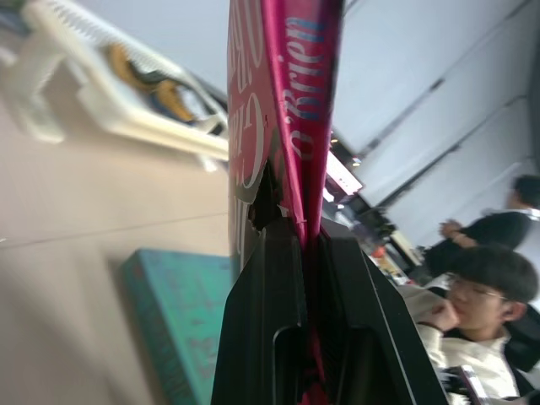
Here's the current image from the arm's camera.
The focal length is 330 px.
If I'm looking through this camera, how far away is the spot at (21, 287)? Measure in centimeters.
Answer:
About 25.6cm
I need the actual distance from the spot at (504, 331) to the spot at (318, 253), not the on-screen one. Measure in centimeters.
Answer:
About 113.9cm
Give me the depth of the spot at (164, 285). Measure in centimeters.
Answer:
About 33.3cm
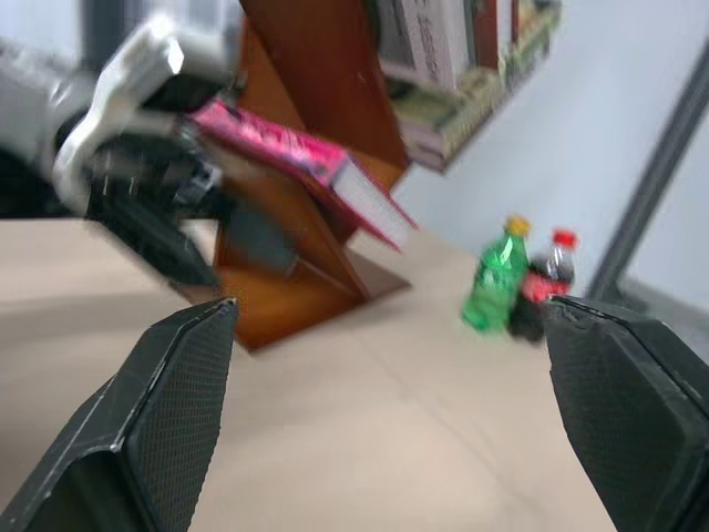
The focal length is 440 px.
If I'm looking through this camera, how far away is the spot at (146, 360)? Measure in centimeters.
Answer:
About 6.9cm
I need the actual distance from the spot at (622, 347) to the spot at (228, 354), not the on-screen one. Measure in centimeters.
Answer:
About 7.4cm
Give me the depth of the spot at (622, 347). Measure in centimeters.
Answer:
About 7.0cm
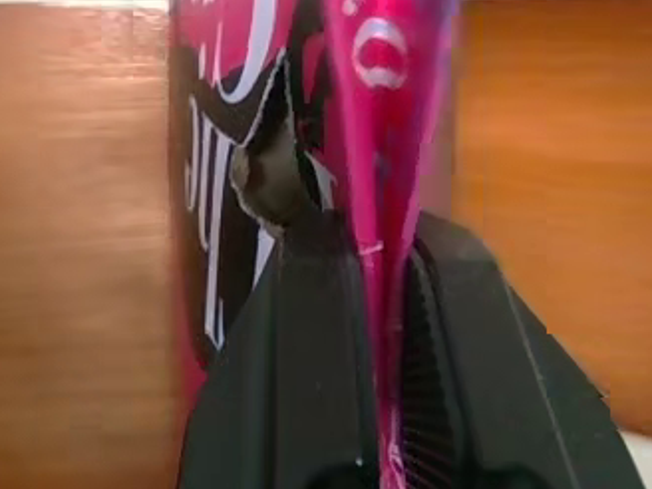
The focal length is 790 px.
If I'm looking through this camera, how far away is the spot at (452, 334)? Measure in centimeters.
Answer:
About 7.1cm
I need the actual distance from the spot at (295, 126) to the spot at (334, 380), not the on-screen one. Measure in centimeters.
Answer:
About 4.2cm
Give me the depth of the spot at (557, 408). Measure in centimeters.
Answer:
About 6.8cm
